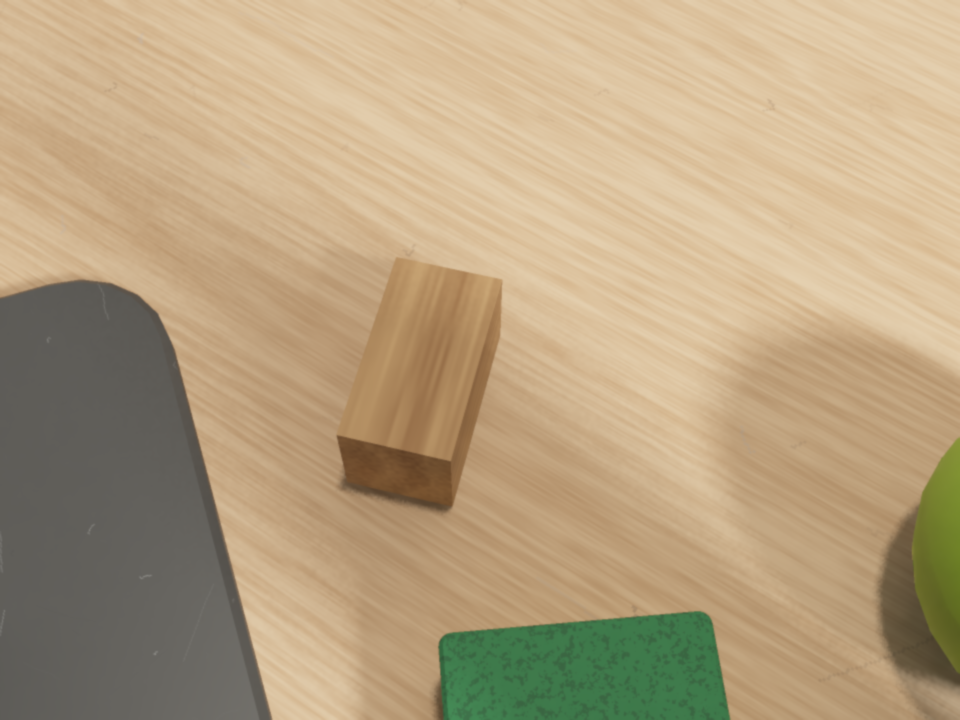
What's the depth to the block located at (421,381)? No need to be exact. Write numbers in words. two hundred eighty millimetres
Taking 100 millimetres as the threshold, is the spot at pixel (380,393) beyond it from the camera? yes
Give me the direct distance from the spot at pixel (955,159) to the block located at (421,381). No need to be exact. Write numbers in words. one hundred seventy millimetres
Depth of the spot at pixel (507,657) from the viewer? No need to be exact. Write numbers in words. two hundred forty-eight millimetres
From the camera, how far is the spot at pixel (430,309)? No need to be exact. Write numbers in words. two hundred eighty-nine millimetres
